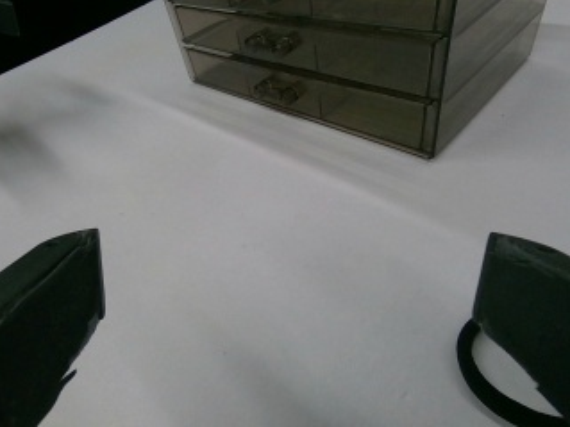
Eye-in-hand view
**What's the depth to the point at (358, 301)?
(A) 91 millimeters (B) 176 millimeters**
B

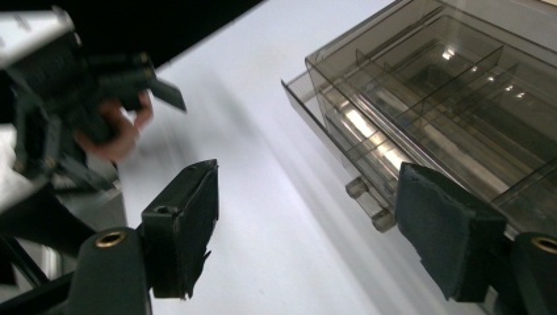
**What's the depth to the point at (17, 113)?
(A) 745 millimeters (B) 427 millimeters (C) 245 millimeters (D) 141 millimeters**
C

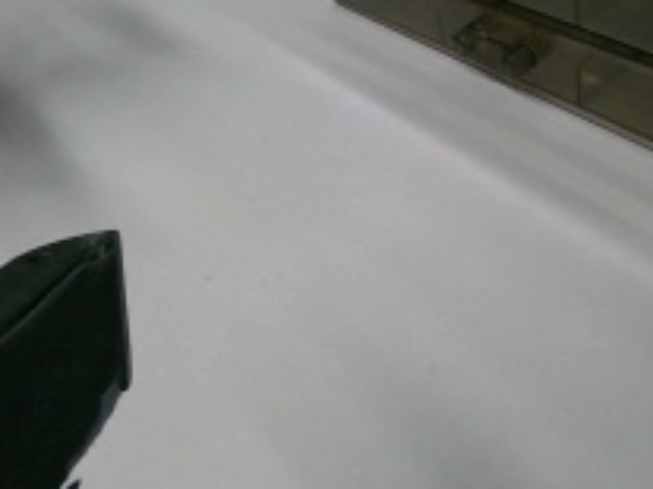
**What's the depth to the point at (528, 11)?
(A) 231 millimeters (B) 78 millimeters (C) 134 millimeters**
A

